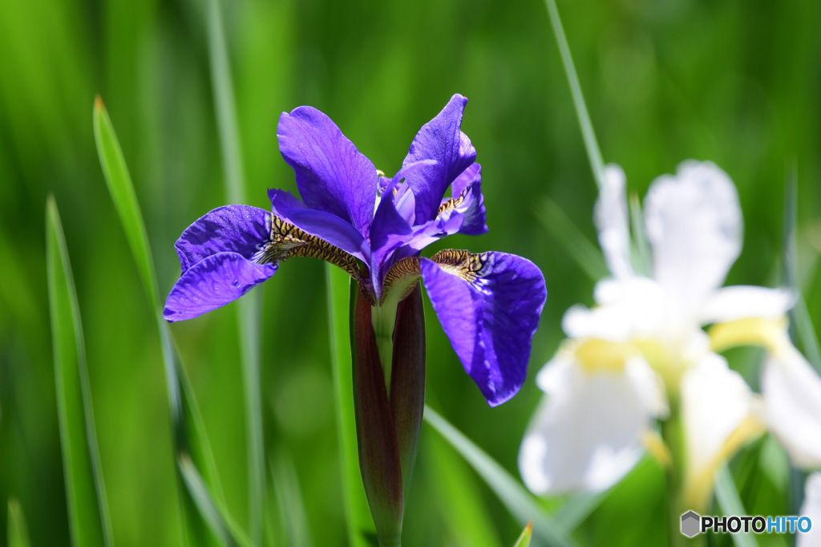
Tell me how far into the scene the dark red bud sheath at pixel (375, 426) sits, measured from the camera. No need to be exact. It's roughly 0.21 meters from the lens.
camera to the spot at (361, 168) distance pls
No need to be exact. 0.21 meters from the camera.
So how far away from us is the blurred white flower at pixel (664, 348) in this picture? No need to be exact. Approximately 0.25 meters.
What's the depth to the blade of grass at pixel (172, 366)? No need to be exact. Looks like 0.23 meters.
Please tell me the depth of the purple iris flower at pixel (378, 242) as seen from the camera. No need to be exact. About 0.20 meters from the camera.
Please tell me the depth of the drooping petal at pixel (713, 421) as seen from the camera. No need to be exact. 0.24 meters, roughly.
